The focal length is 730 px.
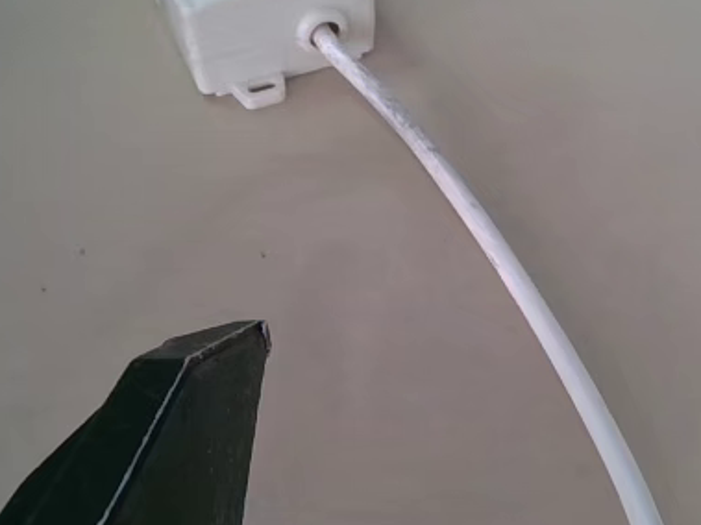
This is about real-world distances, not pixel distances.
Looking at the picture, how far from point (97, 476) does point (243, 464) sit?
0.106 ft

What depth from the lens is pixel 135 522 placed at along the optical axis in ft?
0.205

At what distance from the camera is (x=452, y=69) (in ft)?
0.821

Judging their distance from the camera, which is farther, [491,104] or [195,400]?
[491,104]

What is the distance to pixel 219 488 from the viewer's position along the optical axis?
8.3 cm

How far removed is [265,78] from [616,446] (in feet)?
0.530

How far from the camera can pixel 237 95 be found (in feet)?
0.763

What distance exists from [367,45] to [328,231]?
6.9 cm

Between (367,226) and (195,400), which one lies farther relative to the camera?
(367,226)

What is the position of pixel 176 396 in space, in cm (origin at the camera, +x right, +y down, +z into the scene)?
(-1.7, 1.3, 7.3)

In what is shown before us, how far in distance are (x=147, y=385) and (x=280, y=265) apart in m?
0.124

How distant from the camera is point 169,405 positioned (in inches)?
2.82

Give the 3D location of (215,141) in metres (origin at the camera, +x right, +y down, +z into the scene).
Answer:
(-0.040, -0.037, 0.228)

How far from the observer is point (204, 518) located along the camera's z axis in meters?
0.077

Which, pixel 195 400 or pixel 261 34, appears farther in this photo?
pixel 261 34

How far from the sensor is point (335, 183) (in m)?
0.218

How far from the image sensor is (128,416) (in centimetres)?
7.0
